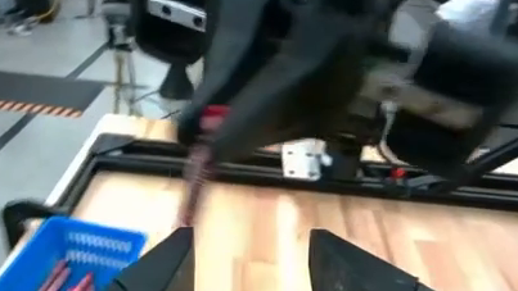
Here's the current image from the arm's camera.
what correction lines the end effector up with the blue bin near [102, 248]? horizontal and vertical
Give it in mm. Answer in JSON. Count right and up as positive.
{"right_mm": -135, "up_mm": -176}
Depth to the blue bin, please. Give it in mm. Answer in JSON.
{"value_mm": 455}
